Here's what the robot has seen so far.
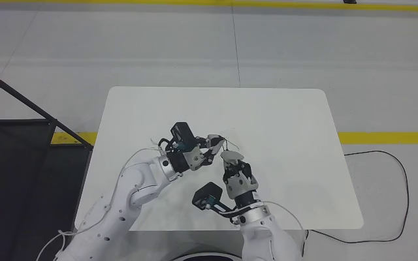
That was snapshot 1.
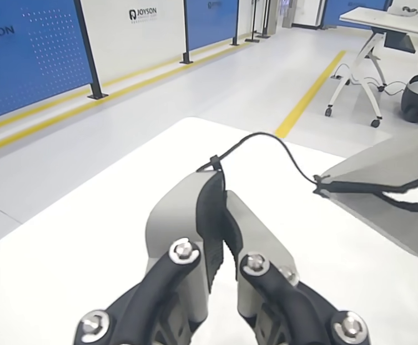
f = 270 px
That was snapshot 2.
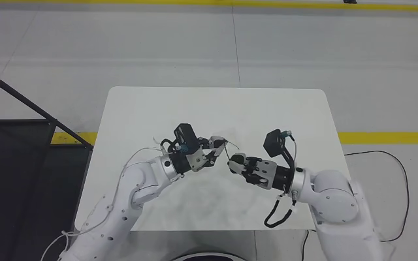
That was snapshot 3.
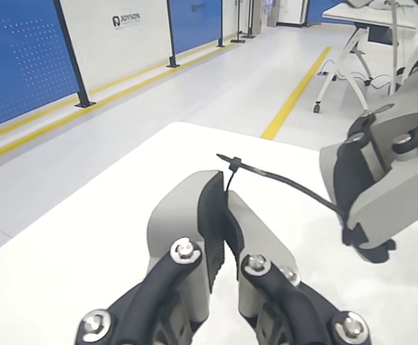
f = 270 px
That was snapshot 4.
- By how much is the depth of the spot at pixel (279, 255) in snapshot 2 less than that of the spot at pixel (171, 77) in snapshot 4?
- 316 centimeters
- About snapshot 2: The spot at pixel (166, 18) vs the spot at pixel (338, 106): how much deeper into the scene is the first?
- 55 centimeters
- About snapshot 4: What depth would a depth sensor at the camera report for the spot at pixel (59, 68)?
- 226 centimeters
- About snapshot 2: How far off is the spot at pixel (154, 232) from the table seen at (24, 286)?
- 37 centimeters
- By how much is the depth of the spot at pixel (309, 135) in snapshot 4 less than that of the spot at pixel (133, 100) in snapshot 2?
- 58 centimeters
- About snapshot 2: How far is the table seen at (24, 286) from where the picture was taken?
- 34 centimeters
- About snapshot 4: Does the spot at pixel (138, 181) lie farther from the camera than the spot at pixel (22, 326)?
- yes
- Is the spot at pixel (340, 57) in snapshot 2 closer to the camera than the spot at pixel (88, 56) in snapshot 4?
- no
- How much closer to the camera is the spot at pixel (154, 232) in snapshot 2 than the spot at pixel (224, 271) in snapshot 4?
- 28 centimeters
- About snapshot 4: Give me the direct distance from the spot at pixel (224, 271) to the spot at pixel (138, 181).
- 27 centimeters
